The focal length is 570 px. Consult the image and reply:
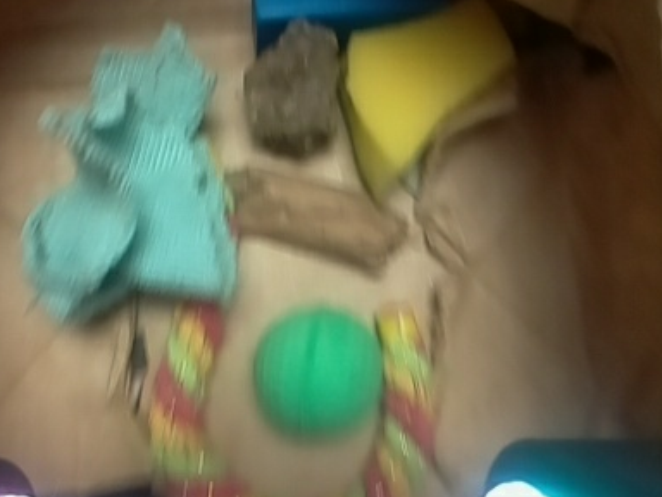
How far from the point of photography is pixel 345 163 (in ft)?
0.673

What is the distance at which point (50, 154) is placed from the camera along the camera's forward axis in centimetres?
18.8

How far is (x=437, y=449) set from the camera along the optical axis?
0.193 m

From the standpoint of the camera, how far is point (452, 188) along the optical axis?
20.8 centimetres

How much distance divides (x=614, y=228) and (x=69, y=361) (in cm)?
18.3

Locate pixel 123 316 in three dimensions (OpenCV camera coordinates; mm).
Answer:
(-68, 22, 181)

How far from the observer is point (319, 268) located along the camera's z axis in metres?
0.199

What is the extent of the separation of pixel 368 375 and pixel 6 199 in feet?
0.441

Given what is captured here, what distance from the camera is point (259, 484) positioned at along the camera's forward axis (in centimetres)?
18.2

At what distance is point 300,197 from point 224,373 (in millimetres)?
64

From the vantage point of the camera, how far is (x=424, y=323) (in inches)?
7.87

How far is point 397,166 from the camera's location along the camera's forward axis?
0.186 m

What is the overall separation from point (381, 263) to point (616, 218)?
7.5cm

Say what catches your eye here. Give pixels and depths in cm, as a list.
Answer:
- blue cloth [133, 202]: 14.9 cm

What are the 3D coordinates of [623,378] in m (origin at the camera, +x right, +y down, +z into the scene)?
(0.096, 0.042, 0.193)
